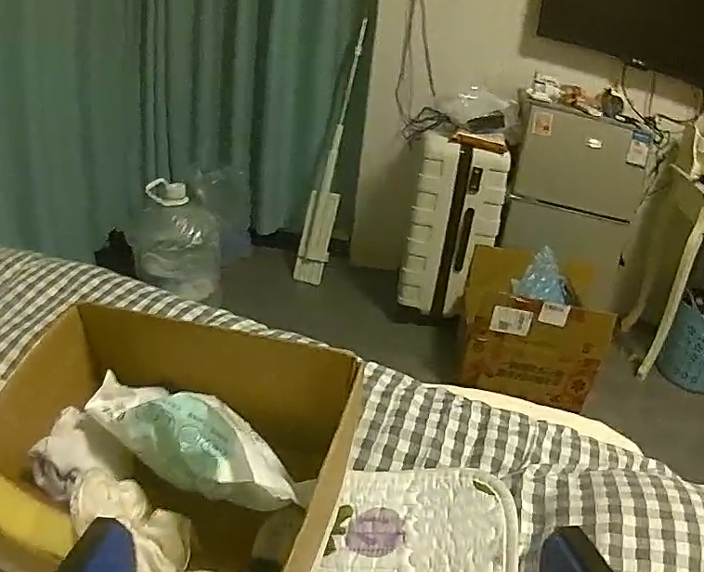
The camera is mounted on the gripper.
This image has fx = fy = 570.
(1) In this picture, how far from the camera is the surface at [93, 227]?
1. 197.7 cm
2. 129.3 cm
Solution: 1. 197.7 cm
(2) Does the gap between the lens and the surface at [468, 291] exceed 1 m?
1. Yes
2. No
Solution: 1. Yes
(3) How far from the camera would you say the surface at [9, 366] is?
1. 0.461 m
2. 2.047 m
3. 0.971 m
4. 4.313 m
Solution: 1. 0.461 m
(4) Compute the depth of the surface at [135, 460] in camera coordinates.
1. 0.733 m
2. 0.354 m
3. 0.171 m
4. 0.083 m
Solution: 2. 0.354 m
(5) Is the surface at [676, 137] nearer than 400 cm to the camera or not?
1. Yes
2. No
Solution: 1. Yes
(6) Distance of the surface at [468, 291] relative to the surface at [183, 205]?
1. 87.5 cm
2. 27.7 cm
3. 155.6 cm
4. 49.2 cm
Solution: 1. 87.5 cm
